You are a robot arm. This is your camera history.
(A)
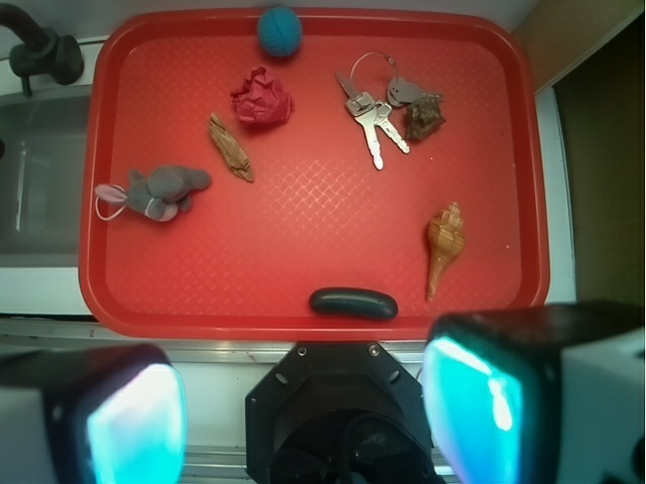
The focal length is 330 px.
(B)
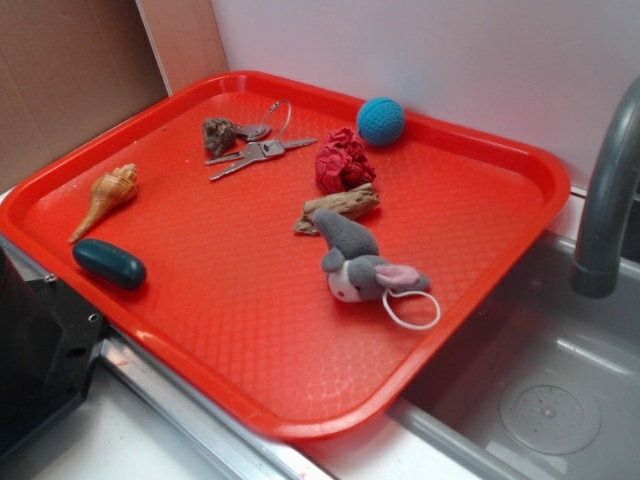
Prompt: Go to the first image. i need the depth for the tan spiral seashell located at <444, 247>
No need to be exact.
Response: 28 centimetres

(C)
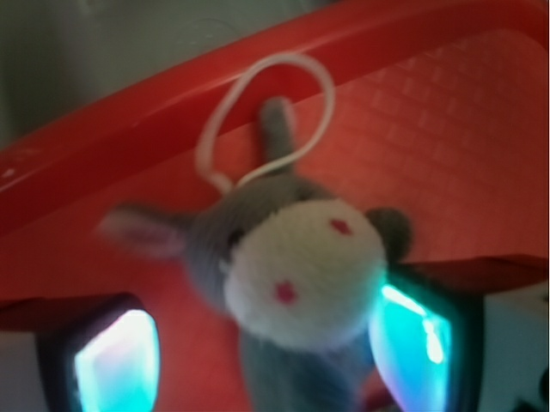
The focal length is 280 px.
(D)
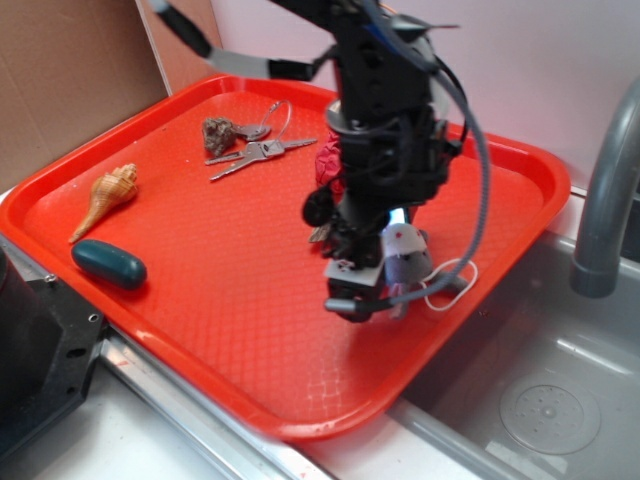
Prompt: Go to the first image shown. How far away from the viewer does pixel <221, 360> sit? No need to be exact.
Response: 28 centimetres

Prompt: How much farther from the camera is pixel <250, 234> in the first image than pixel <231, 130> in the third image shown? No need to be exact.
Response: 21 centimetres

